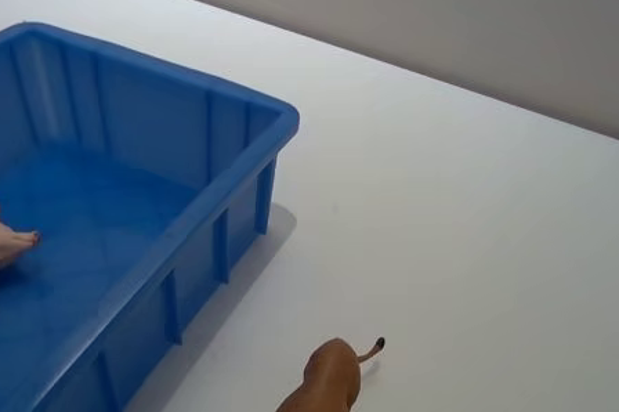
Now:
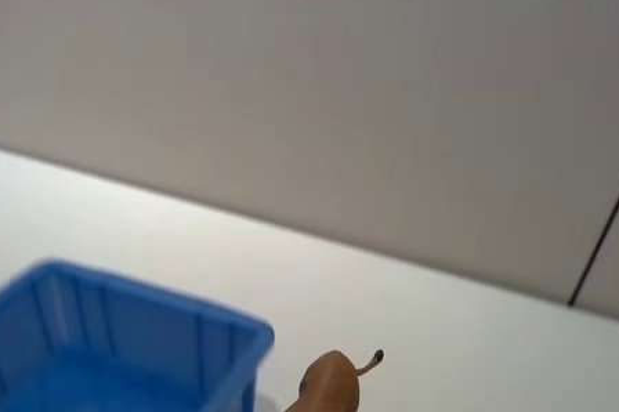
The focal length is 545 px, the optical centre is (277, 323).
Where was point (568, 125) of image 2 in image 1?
out of view
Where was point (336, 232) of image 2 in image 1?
[371, 46]
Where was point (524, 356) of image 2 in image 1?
[577, 189]
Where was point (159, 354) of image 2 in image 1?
[161, 147]
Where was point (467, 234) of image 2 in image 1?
[526, 51]
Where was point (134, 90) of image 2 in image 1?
out of view
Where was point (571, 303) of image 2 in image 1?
out of view
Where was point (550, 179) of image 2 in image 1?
out of view
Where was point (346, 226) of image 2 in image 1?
[383, 37]
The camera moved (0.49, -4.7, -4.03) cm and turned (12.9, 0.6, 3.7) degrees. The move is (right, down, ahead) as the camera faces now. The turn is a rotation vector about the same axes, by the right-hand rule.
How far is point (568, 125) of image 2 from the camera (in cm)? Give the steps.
Same point in image 1: out of view, so can't triangulate
Depth by eye ≈ 45.6 cm
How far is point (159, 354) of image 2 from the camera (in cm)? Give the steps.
Same point in image 1: (161, 147)
Lens distortion: small
With the camera's turn undone = (161, 147) rotated by (-12.9, -0.6, -3.7) degrees = (153, 283)
Shift in y = 283 − 354 = -71 px
Pixels from centre = 283 − 323 = -40 px
Depth = (focal length × move down − pixels from centre × move ahead) / shift = (545 × (-4.7) − (-40) × (-4.03)) / (-71) = (-2561.5 − 161.2) / (-71) = -2722.7 / (-71) = 38.3 cm
